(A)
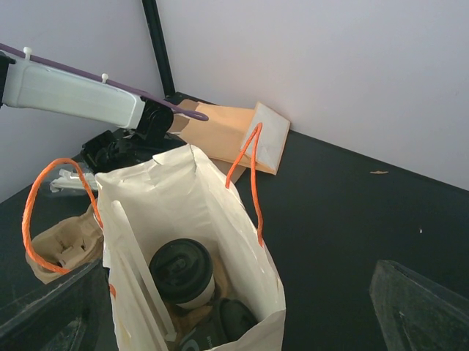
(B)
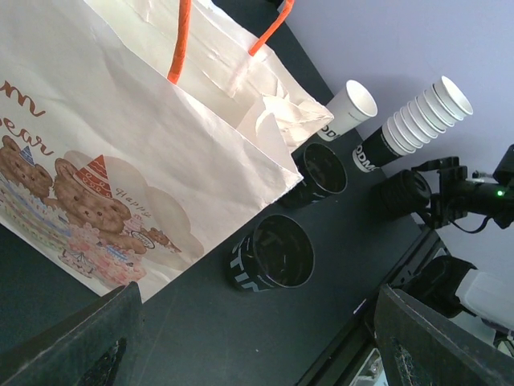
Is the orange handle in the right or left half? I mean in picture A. left
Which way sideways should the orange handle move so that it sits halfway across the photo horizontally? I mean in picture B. right
